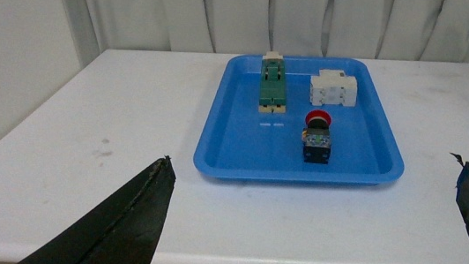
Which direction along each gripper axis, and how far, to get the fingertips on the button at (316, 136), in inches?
right: 1.6; down: 8.7; forward: 11.7
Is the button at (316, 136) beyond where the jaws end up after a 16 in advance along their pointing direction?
no
